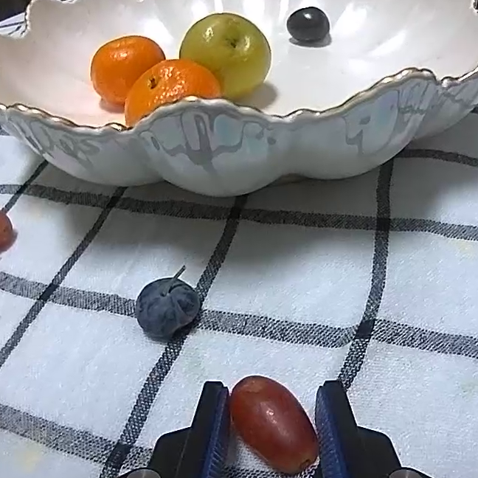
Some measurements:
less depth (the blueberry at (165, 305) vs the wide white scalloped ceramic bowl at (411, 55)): the blueberry
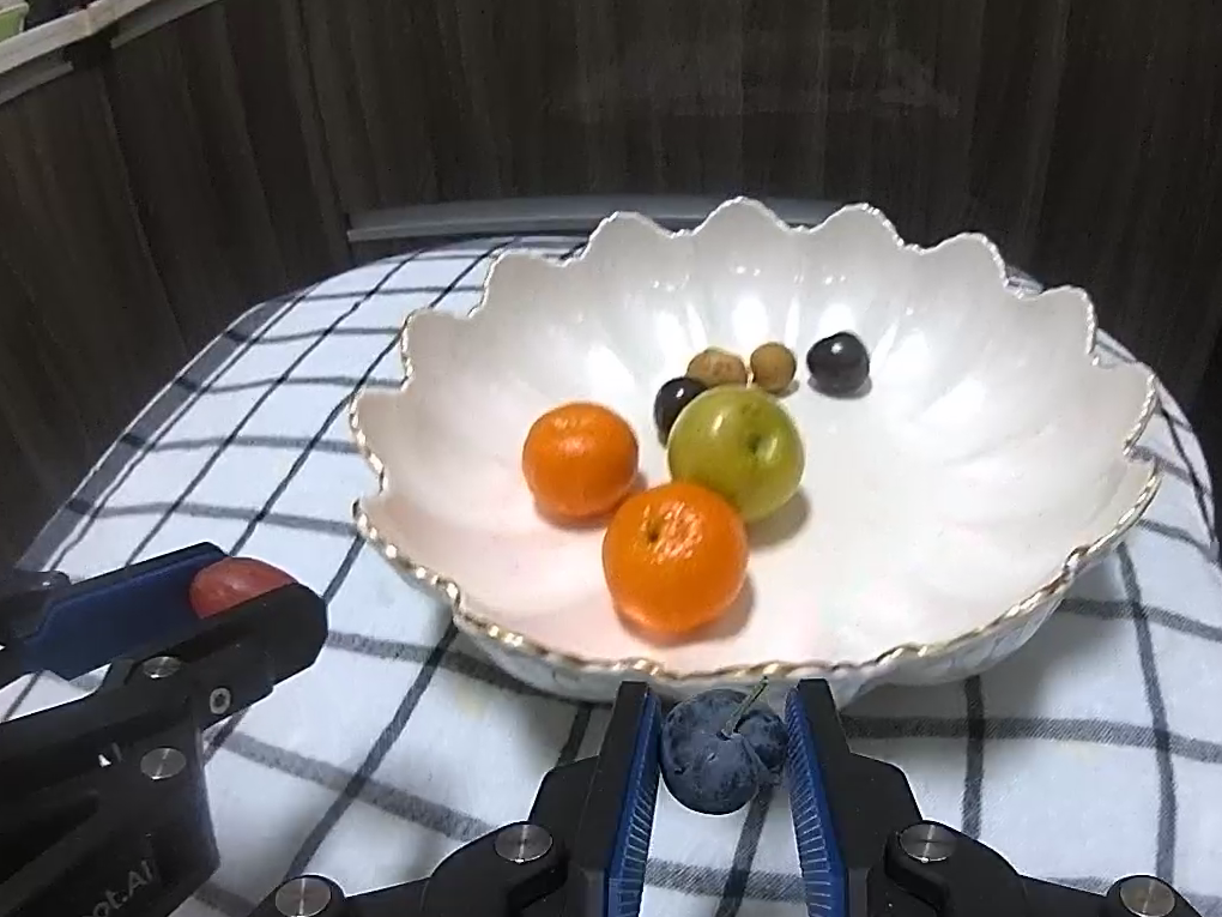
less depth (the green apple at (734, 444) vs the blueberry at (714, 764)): the blueberry
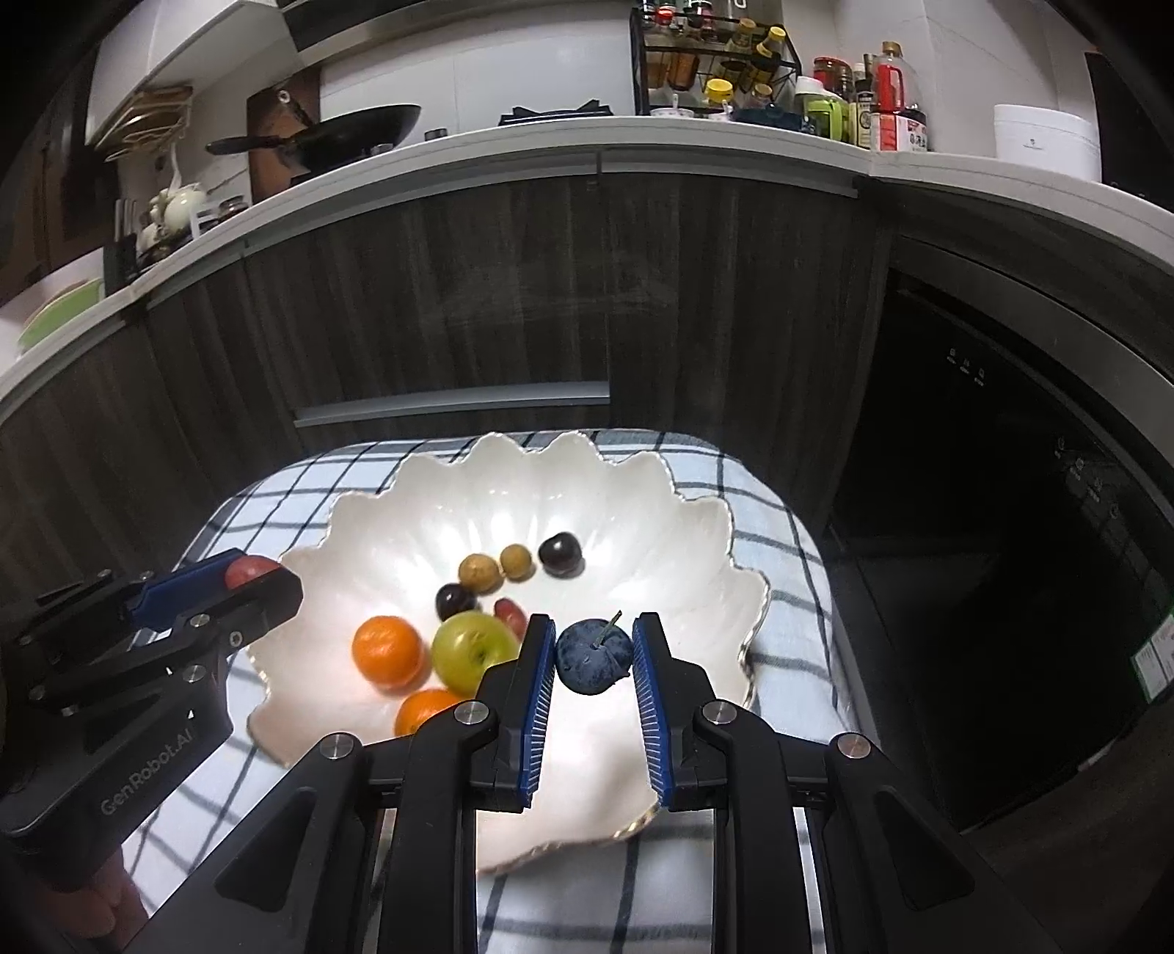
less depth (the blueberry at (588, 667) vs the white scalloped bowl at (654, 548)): the blueberry
